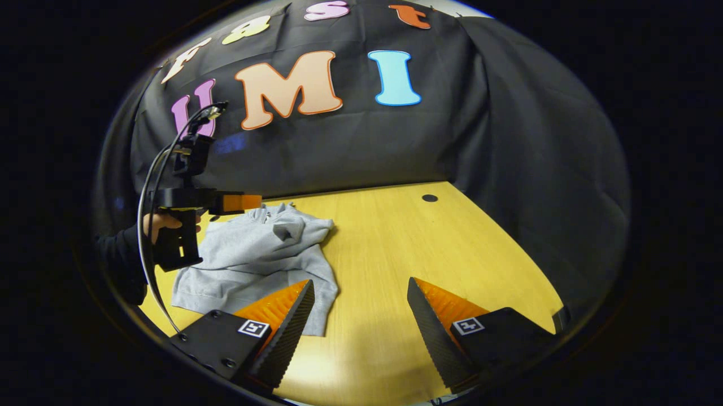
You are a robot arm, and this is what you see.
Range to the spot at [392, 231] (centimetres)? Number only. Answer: 44.0
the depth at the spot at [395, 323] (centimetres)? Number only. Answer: 22.0
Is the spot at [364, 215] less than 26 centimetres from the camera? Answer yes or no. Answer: no
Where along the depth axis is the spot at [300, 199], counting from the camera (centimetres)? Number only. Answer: 66.5
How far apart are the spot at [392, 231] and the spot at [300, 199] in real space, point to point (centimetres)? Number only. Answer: 39.6
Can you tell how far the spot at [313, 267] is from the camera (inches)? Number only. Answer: 12.5
